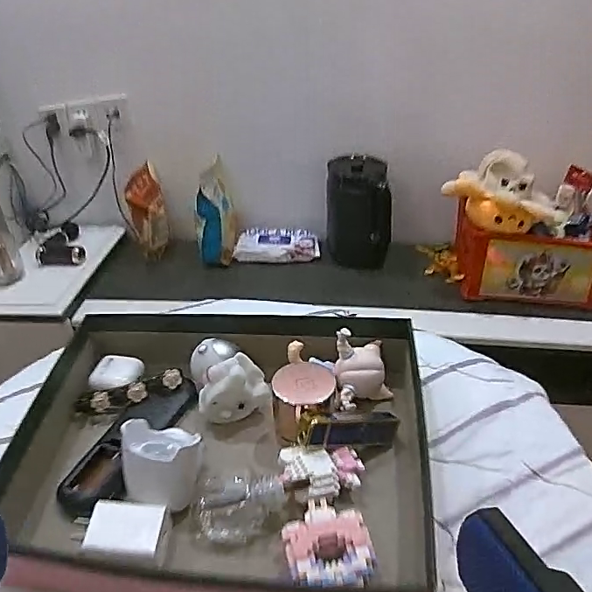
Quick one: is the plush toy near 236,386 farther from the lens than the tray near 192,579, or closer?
Farther
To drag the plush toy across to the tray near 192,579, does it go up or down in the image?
Down
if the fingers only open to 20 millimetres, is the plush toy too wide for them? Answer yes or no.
Yes
